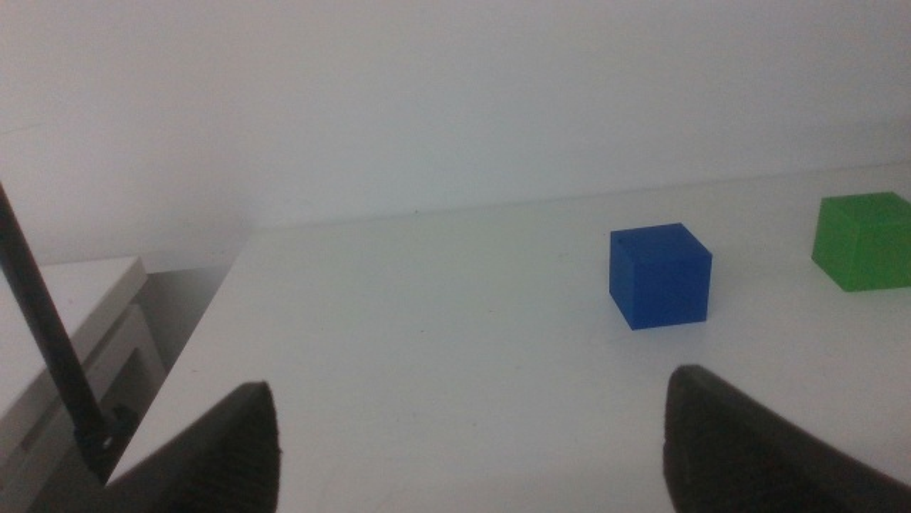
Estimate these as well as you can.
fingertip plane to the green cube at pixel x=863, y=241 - 31.2 cm
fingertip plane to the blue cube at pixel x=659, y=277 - 28.7 cm
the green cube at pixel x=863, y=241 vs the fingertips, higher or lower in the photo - higher
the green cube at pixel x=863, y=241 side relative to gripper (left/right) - right
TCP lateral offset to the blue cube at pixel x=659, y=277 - 12.9 cm to the right
